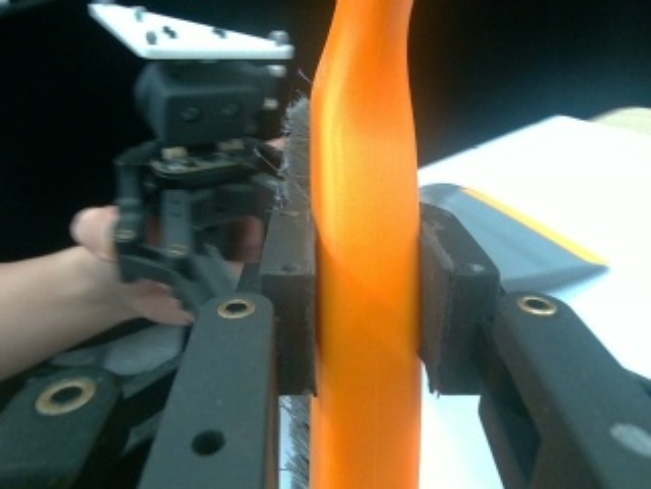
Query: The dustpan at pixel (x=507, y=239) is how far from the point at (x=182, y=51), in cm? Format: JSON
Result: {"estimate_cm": 28.9}
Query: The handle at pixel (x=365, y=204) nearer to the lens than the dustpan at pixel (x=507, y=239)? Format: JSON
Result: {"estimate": true}
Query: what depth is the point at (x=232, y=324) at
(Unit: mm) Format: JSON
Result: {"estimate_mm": 68}
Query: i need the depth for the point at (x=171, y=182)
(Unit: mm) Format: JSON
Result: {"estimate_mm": 203}
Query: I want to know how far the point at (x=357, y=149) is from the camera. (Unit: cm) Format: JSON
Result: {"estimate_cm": 7.9}
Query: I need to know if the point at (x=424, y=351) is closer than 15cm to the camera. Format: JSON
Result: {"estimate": true}
